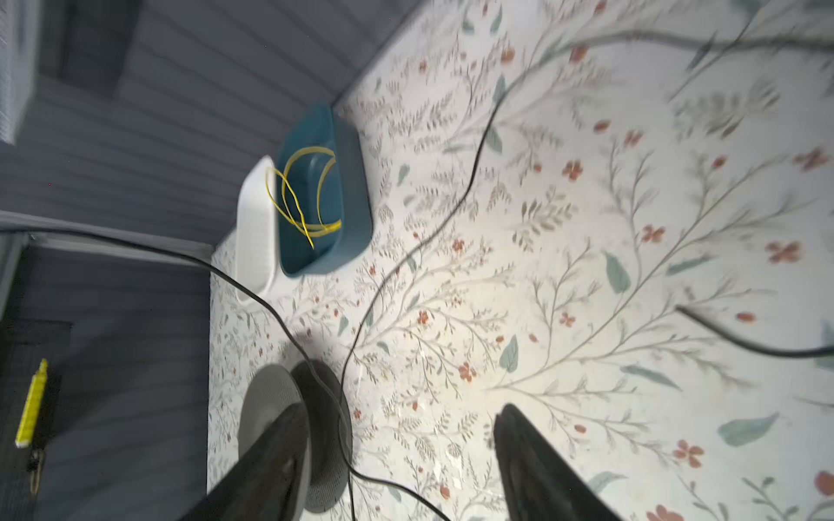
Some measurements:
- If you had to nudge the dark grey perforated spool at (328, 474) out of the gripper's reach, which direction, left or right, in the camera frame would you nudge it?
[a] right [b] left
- [b]
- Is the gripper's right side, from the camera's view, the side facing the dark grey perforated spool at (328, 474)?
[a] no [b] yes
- [a]
